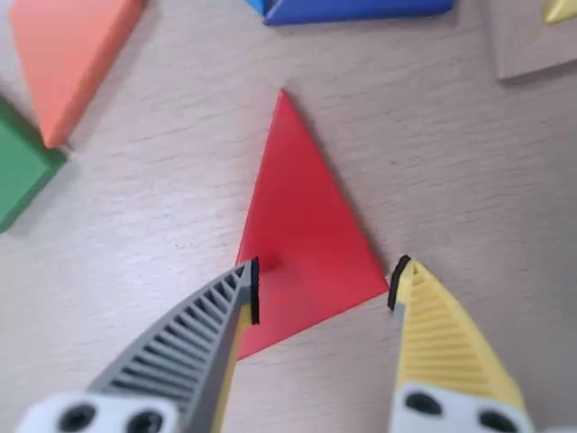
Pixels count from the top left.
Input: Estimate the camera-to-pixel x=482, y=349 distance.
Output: Approximately 91 mm
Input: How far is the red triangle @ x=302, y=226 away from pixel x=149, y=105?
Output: Approximately 59 mm
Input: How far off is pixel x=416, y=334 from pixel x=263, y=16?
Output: Approximately 88 mm
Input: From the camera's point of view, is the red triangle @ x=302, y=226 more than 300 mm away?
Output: No
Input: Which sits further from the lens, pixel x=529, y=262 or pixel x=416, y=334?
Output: Pixel x=529, y=262
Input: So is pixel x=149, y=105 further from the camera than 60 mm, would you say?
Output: Yes
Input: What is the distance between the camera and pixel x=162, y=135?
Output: Approximately 126 mm
